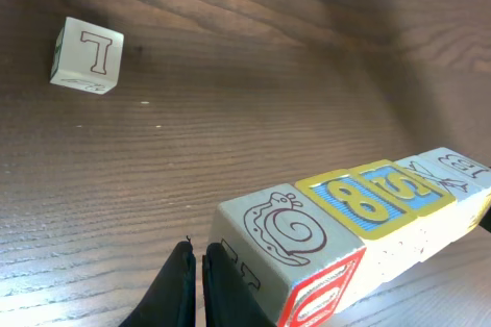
Input: Left or right: which way must the jaws travel to line up with the yellow-bordered block near (363, 207)? Return JSON.
Output: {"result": "right"}
Input: wrist camera: gripper needs up or down to point at the yellow-bordered block near (363, 207)? Return JSON.
Output: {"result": "up"}
Input: tcp to the yellow-bordered block near (363, 207) along the approach axis, how far
(Unit: cm) Return JSON.
Output: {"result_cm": 1.0}
